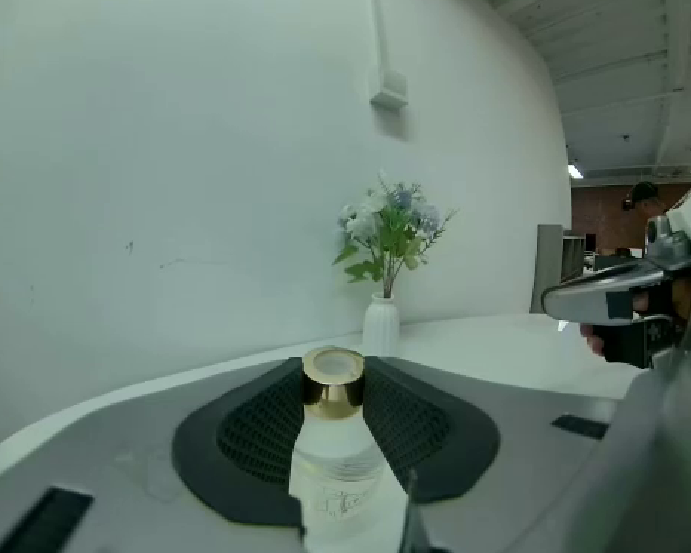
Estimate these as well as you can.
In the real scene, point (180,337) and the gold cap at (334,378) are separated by 0.37 m, point to point.
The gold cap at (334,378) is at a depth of 0.10 m.
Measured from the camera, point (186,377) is 0.30 m away.
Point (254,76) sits 0.30 m from the camera.
